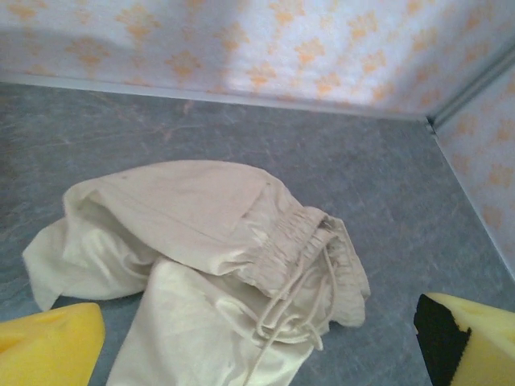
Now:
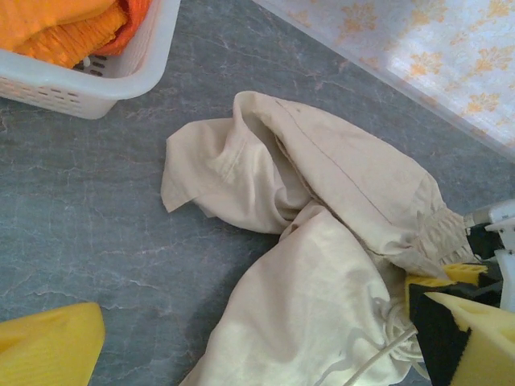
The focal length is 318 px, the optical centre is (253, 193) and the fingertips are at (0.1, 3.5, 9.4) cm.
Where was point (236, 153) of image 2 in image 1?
[75, 245]
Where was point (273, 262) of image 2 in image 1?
[141, 318]
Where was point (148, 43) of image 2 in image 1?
out of view
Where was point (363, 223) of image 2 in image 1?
[191, 256]
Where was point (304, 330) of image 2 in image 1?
[182, 363]
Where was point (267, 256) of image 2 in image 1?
[137, 314]
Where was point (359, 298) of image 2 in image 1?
[223, 317]
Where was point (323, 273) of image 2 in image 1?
[183, 309]
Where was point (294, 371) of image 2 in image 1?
out of view
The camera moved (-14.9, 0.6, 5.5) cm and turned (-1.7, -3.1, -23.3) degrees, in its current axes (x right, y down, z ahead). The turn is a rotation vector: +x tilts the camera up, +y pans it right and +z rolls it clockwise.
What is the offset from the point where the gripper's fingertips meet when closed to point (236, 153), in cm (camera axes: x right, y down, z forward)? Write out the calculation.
Same point in image 1: (75, 245)
Lens distortion: small
With the camera's turn undone = (75, 245) rotated by (1.7, 3.1, 23.3) degrees = (93, 165)
Disparity in x = 93 - 236 = -143 px
Pixels from centre = 93 - 253 = -160 px
Depth = (focal length × move right - pixels from centre × move ahead) / disparity = (318 × (-14.9) - (-160) × 5.5) / (-143) = (-4738.2 - (-880)) / (-143) = -3858.2 / (-143) = 27.0 cm
Right of the camera = (x - centre x) × depth / focal length = (236 - 253) × 27.0 / 318 = -1.4 cm
Down from the camera = (y - centre y) × depth / focal length = (153 - 193) × 27.0 / 318 = -3.4 cm
From the fingertips = (right, down, depth) - fingertips = (-1.4, -3.4, 27.0) - (0.1, 3.5, 9.4) = (-1.5, -6.9, 17.6) cm
Between the fingers? no
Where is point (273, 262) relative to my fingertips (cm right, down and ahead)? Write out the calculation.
Same point in image 1: (141, 318)
Lens distortion: small
With the camera's turn undone = (141, 318) rotated by (1.7, 3.1, 23.3) degrees = (124, 256)
Disparity in x = 124 - 273 = -149 px
Pixels from centre = 124 - 253 = -129 px
Depth = (focal length × move right - pixels from centre × move ahead) / disparity = (318 × (-14.9) - (-129) × 5.5) / (-149) = (-4738.2 - (-709.5)) / (-149) = -4028.7 / (-149) = 27.0 cm
Right of the camera = (x - centre x) × depth / focal length = (273 - 253) × 27.0 / 318 = 1.7 cm
Down from the camera = (y - centre y) × depth / focal length = (262 - 193) × 27.0 / 318 = 5.9 cm
From the fingertips = (right, down, depth) - fingertips = (1.7, 5.9, 27.0) - (0.1, 3.5, 9.4) = (1.6, 2.4, 17.6) cm
Between the fingers? no
